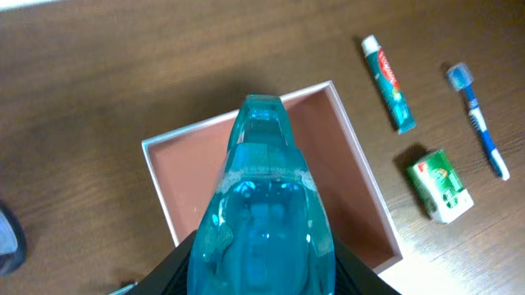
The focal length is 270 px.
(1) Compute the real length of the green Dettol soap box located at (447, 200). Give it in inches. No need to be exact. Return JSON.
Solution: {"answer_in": 3}
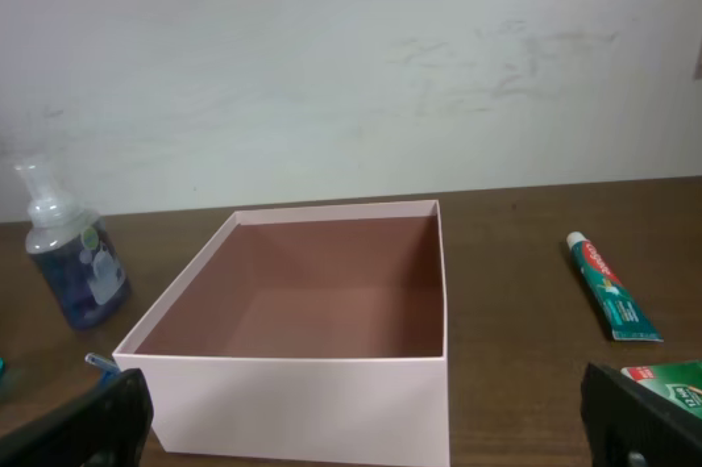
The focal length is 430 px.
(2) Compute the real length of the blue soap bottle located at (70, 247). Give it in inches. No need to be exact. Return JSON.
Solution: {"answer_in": 6}
